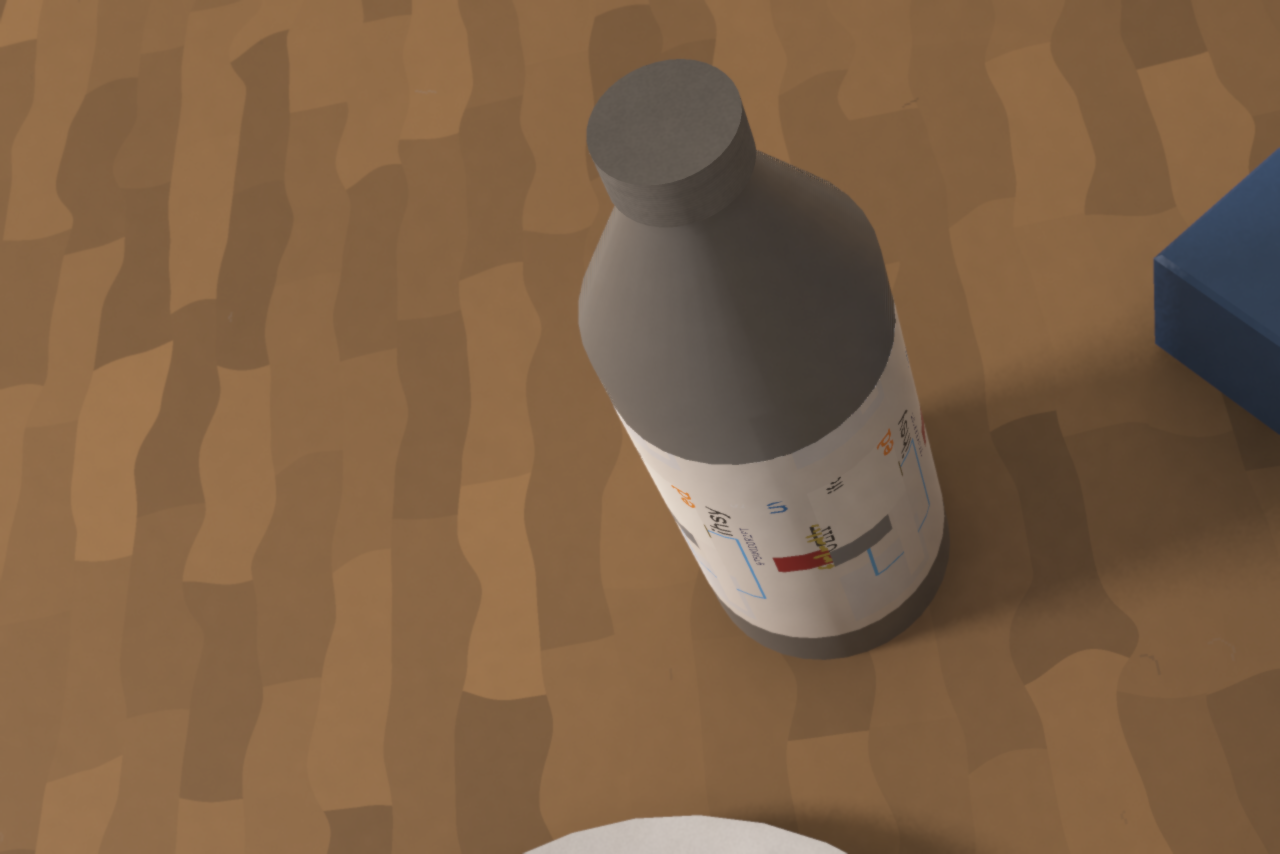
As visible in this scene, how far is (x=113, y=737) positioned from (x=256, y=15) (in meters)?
0.284

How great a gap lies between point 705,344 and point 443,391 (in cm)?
20.5

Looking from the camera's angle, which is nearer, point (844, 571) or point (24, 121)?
point (844, 571)

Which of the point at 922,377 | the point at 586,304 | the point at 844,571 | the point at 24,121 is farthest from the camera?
the point at 24,121

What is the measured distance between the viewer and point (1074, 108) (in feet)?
1.716

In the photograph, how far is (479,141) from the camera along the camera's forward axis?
22.88 inches

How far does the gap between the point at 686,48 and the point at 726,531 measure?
237 mm

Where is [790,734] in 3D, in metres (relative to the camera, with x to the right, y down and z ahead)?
(0.039, 0.080, 0.447)

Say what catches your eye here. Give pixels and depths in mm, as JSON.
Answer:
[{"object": "bottle", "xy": [760, 369], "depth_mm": 343}]

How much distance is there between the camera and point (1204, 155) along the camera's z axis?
50.2cm

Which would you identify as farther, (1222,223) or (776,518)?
(1222,223)

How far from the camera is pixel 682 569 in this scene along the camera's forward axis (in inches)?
18.86

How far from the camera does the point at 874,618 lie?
438 millimetres

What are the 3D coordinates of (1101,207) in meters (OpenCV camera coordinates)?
(0.135, -0.064, 0.503)

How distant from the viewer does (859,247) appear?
35.4 centimetres

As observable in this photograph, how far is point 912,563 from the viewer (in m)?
0.431

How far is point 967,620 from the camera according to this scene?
45.0 cm

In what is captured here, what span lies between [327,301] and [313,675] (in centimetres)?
13.3
